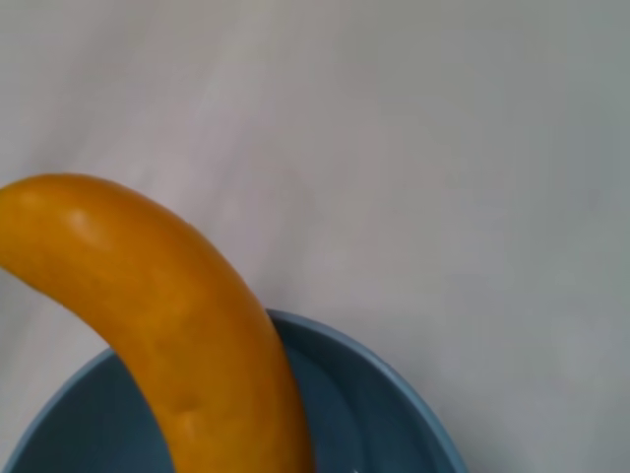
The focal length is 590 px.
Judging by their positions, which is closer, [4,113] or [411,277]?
[411,277]

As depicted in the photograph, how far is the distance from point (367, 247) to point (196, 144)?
116 mm

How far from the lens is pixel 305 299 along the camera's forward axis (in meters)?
0.28

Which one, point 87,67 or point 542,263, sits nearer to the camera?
point 542,263

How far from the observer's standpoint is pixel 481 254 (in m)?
0.27

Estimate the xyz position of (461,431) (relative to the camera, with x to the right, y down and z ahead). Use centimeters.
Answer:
(5.6, 7.8, 24.1)

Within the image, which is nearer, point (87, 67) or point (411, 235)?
point (411, 235)

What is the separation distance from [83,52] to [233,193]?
0.476ft

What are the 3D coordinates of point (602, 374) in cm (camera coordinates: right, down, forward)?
(10.9, 5.3, 23.4)

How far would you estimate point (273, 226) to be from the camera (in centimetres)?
30.2

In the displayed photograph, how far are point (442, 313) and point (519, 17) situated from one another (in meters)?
0.15

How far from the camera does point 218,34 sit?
34.0cm

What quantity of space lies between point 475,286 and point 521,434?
0.205ft

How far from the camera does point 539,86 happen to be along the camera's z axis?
0.910 ft

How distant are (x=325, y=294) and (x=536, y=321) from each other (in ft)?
0.31

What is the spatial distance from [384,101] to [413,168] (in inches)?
1.57

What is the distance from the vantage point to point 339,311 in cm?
27.5

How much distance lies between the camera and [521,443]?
0.23 m

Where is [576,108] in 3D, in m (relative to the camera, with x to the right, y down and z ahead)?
(0.114, -0.058, 0.270)

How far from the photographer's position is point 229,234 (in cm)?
30.8

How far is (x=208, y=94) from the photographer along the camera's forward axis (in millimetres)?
333
